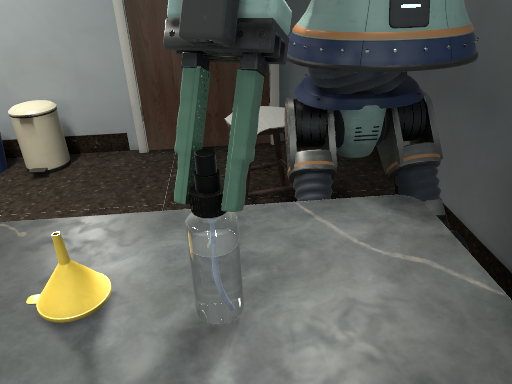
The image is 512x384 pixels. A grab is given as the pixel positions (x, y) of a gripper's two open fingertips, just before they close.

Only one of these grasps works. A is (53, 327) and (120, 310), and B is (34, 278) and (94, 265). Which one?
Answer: B

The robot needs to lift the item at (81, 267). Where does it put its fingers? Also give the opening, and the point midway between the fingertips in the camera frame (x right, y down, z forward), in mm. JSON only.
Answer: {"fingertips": [[34, 273], [95, 258]], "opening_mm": 48, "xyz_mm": [-163, 64, 355]}

